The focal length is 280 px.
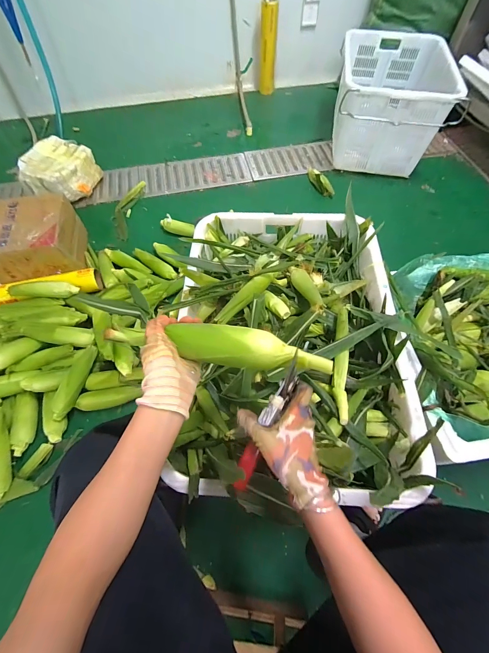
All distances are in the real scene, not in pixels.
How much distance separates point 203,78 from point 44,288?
66.21 inches

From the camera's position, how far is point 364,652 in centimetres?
26.9

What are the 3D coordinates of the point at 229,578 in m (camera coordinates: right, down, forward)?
(-0.037, 0.595, 0.660)

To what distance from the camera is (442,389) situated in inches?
23.63

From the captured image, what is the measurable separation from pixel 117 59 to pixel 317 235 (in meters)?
1.733

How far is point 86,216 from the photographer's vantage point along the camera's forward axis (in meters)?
1.345

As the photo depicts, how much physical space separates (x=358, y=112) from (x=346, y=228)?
2.688 feet

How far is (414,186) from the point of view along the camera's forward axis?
1383 mm

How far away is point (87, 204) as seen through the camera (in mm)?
1349

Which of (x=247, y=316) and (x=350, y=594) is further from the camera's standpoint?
(x=247, y=316)

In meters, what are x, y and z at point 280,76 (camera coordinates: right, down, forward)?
(0.238, -1.627, 1.819)

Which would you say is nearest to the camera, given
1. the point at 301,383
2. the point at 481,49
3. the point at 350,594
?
the point at 350,594

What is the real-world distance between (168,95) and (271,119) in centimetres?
66.5

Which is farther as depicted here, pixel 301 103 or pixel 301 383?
pixel 301 103

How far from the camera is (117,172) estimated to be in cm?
141.8

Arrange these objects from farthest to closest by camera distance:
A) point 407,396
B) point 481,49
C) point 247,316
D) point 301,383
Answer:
point 481,49
point 247,316
point 407,396
point 301,383

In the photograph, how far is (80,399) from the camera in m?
0.822

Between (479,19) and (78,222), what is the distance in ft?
6.906

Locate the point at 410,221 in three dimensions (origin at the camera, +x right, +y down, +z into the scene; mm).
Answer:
(753, -474, 1261)

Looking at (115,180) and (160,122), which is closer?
(115,180)

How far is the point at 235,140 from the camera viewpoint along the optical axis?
1.613 meters

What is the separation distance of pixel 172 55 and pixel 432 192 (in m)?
1.628

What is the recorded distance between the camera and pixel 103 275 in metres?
1.091
